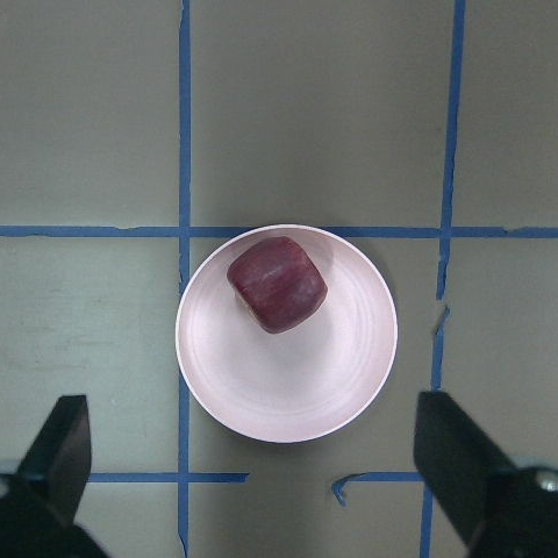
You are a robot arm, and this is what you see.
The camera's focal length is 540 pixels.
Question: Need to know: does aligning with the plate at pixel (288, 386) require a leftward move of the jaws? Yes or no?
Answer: No.

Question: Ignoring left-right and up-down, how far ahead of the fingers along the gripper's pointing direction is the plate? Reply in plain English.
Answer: Measured along the approach axis, the fingertips are short of the plate by 13.1 in.

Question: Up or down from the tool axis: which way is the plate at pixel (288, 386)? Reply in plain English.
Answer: For pointing at the plate at pixel (288, 386), the required vertical shift in gripper coordinates is down.

